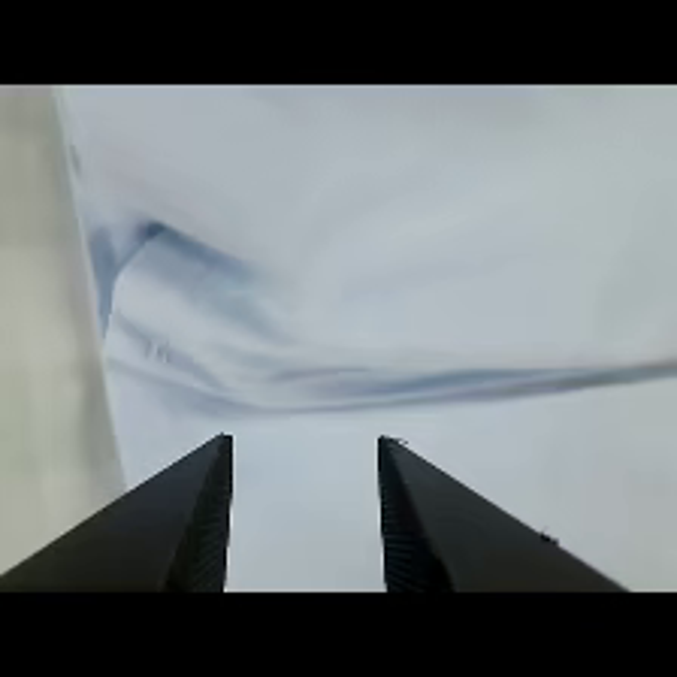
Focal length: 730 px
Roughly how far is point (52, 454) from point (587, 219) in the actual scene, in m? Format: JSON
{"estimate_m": 0.212}
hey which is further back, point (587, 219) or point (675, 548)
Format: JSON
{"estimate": "point (675, 548)"}
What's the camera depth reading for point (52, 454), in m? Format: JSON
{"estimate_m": 0.240}
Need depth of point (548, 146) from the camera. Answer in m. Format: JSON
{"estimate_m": 0.265}
